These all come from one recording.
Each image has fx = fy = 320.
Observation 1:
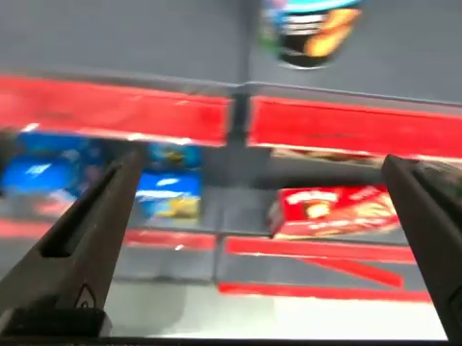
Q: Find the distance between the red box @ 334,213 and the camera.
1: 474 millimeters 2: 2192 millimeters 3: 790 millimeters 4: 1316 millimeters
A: 1
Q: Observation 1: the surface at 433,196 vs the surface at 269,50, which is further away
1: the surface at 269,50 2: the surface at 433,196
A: 1
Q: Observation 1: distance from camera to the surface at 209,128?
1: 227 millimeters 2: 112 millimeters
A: 1
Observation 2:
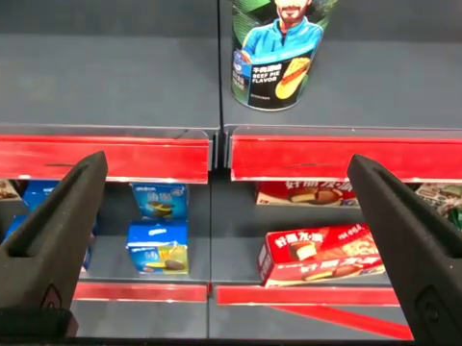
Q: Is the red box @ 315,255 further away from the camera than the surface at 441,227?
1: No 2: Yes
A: 2
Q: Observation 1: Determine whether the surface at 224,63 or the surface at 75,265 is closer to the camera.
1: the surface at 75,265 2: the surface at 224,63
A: 1
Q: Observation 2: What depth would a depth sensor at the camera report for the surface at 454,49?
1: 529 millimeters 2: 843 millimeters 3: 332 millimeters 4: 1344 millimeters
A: 3
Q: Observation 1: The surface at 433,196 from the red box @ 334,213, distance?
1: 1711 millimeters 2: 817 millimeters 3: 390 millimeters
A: 3
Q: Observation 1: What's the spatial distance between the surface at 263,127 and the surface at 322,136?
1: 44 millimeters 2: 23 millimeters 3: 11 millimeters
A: 1
